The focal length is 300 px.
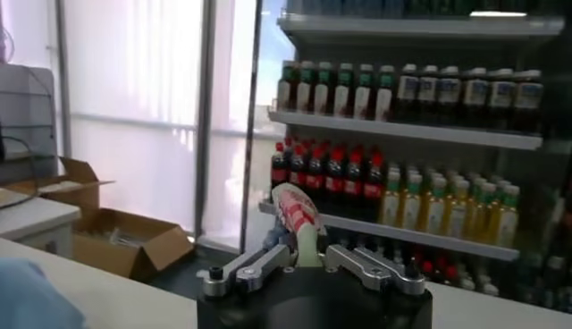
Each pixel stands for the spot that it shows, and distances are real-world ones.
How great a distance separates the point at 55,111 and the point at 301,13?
220.3 centimetres

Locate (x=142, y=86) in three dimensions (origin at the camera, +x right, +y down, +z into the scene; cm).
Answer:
(-100.3, -57.9, 204.8)

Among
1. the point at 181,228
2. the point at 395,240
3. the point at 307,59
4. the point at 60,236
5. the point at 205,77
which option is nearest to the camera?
the point at 60,236

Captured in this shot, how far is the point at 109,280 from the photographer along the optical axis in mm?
486

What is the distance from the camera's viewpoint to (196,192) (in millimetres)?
2011

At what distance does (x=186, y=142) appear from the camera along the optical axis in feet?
6.62

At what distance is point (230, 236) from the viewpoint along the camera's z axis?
205.3 centimetres

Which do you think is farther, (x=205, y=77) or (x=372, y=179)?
(x=205, y=77)

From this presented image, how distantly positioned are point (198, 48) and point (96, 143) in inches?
44.32

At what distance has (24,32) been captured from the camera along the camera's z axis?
2249mm

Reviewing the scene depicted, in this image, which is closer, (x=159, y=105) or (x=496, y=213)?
(x=496, y=213)

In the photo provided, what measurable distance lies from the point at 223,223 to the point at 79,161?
1.18 meters

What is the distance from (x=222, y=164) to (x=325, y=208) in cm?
104.6

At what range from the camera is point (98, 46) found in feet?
6.89

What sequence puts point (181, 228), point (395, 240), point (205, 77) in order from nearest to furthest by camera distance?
point (395, 240) → point (205, 77) → point (181, 228)

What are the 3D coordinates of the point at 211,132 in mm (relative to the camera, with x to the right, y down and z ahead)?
(-494, -241, 1949)

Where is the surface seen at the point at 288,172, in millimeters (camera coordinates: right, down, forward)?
(8, 11, 1148)

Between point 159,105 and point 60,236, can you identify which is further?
point 159,105

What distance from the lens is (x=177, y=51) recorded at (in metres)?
1.93

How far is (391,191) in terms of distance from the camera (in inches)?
40.94

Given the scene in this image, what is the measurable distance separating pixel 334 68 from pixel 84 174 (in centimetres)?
203.5

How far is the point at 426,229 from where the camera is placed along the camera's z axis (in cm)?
101.6

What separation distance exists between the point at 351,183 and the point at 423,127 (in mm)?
304
